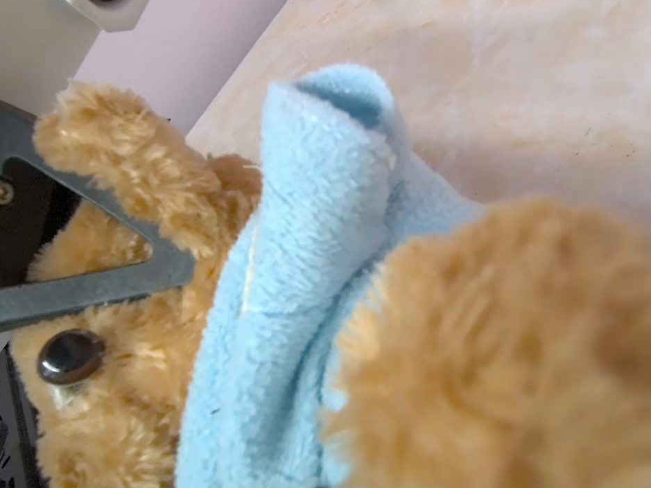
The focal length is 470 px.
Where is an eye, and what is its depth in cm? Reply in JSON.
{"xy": [70, 355], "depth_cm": 12.0}
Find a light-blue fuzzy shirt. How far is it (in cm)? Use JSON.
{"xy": [352, 194], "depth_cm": 8.5}
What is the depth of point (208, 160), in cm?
13.1
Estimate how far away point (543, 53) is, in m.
0.311
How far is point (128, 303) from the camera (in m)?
0.134
